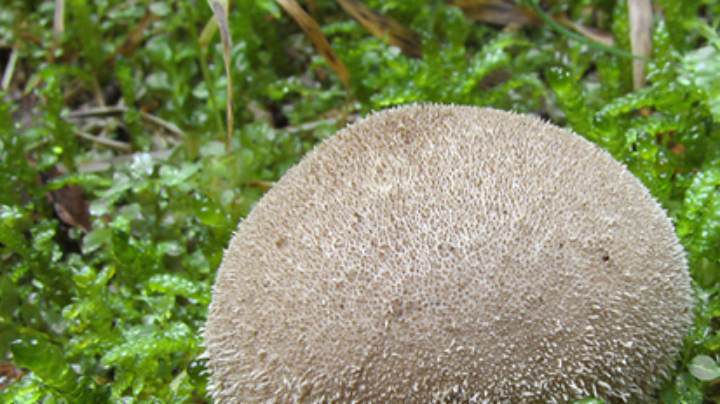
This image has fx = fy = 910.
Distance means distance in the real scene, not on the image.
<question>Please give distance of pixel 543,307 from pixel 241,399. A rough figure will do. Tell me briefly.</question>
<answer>About 3 cm, straight-line.</answer>
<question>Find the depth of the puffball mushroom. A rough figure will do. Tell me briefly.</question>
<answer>Maybe 9 cm.</answer>
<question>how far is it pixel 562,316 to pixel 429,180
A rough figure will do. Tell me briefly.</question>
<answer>Straight line: 2 cm.</answer>
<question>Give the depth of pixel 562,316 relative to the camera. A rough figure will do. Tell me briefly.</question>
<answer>About 9 cm from the camera.</answer>
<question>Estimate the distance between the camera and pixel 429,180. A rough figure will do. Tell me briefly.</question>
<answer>Depth: 10 cm.</answer>
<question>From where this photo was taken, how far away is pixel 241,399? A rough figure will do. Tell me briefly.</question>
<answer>Roughly 10 cm.</answer>
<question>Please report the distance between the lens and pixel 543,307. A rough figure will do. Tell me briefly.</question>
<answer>Its depth is about 9 cm.</answer>
